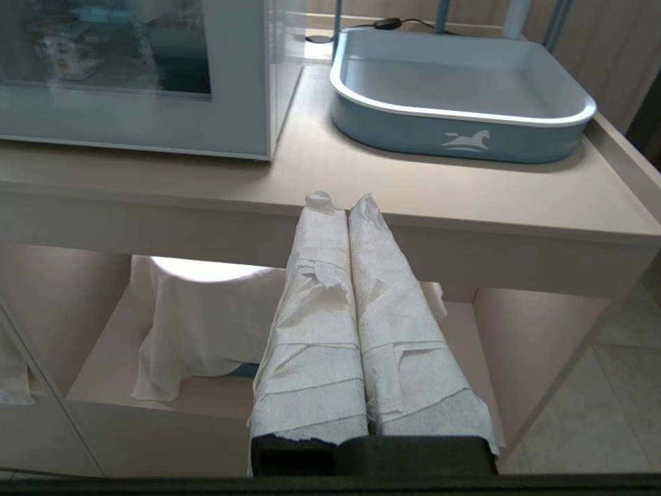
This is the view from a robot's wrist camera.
Which one is more distant from the lens: point column 266, row 129 or point column 362, row 92? Answer: Between point column 266, row 129 and point column 362, row 92, the object deeper in the scene is point column 362, row 92.
How far would I have to move to get from point column 611, row 139 to point column 170, row 27 in a straight line? Answer: Point column 611, row 139 and point column 170, row 27 are 54.5 centimetres apart.
What is the depth value of point column 611, row 139? Answer: Relative to the camera, point column 611, row 139 sits at a depth of 58.8 centimetres.
Which of these is closer to the viewer: point column 74, row 323 or point column 411, row 191? Answer: Of point column 74, row 323 and point column 411, row 191, the shallower in depth is point column 411, row 191.
Give me the range from the camera to point column 656, row 128. Answer: The distance between the lens and point column 656, row 128 is 218.8 centimetres.
I need to know if point column 170, row 27 is closer than 23 centimetres to the camera. Answer: Nope
